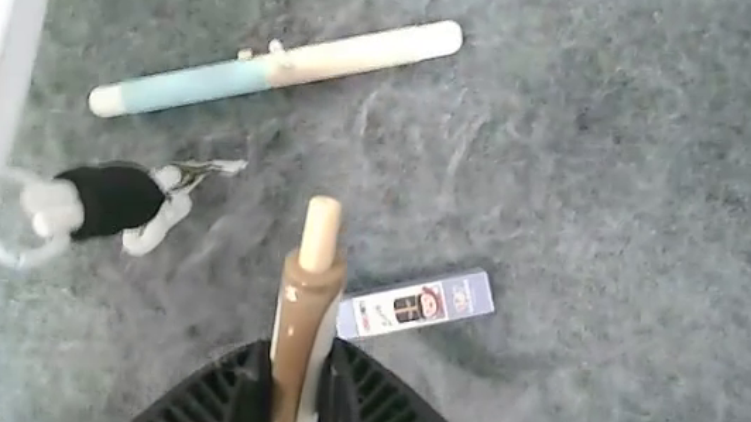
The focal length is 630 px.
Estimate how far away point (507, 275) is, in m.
0.247
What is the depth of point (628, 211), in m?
0.238
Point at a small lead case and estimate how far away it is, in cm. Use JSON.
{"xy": [417, 302], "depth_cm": 25.1}
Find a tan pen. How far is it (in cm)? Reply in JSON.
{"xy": [304, 288], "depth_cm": 11.4}
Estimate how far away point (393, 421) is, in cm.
10.7
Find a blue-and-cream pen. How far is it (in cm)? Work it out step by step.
Position in the image: (274, 68)
Opposite edges: (87, 99), (462, 30)
Apparent span = √((462 - 87)² + (99 - 30)²) = 381 px
True span ≈ 14.4 cm
Distance from the camera = focal length × true span / apparent span = 630 × 14.4 / 381 = 23.8 cm
